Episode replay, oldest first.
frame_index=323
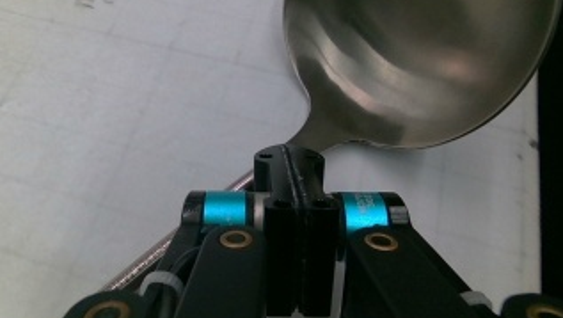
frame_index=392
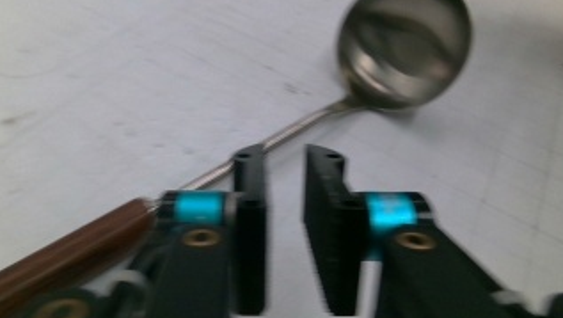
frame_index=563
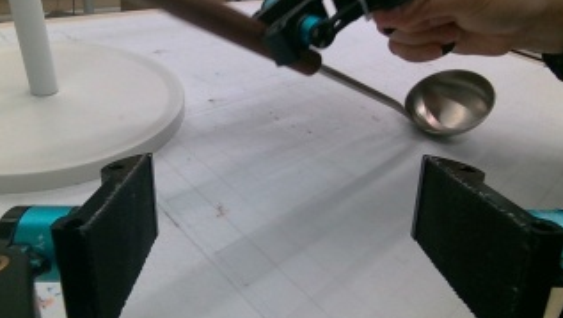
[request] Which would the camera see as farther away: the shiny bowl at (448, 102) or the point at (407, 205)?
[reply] The shiny bowl at (448, 102).
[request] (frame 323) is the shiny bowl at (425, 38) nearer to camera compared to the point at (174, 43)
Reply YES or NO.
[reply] YES.
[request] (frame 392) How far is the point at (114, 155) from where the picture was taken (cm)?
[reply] Roughly 17 centimetres.
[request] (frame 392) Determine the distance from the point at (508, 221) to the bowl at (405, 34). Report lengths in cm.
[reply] Roughly 10 centimetres.
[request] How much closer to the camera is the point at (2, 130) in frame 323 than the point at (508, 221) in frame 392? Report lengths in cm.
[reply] 7 centimetres.
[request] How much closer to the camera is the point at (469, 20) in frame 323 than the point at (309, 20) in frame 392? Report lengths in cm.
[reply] 18 centimetres.
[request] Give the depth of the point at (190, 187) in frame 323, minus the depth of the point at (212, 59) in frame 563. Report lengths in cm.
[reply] -29 centimetres.
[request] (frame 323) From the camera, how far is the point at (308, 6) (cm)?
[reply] Roughly 11 centimetres.
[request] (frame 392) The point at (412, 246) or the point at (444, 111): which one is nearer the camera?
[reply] The point at (412, 246).
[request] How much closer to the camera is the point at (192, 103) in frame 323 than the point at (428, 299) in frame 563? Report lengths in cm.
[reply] 7 centimetres.
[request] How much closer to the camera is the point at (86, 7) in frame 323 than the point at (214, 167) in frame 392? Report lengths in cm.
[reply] 4 centimetres.
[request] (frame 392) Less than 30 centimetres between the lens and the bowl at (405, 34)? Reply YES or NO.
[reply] YES.
